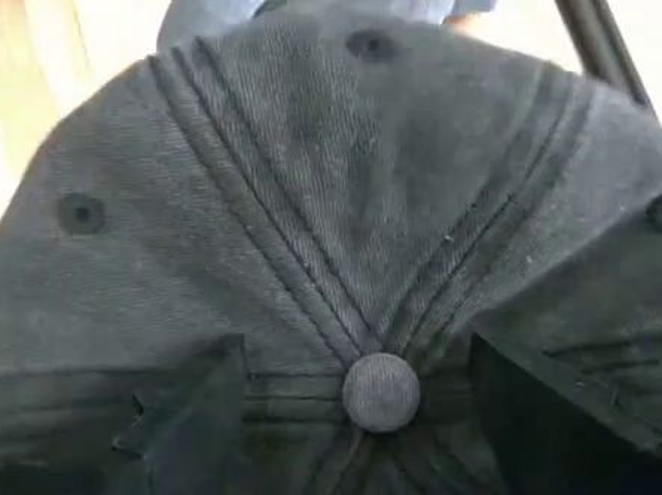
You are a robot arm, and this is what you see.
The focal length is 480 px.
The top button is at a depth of 0.10 m.
